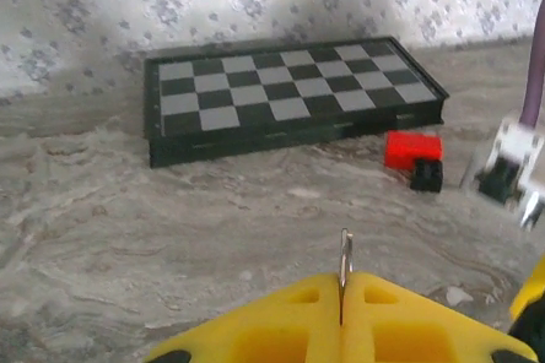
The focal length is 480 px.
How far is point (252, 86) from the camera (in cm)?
59.3
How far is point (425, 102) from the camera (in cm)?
58.3
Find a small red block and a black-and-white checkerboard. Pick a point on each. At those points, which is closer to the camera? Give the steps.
Small red block: at (406, 147), depth ≈ 52.2 cm
Black-and-white checkerboard: at (262, 88), depth ≈ 58.9 cm
Compare the depths: 52.2 < 58.9
Closer: small red block
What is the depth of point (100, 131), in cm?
56.9
